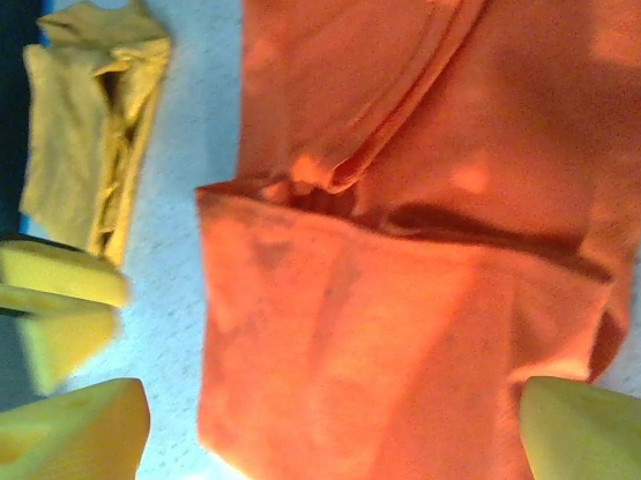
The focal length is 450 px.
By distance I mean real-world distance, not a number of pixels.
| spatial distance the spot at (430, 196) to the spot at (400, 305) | 5 centimetres |
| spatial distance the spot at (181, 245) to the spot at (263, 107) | 14 centimetres |
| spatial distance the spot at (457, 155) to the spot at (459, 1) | 7 centimetres |
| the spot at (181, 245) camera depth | 36 centimetres |
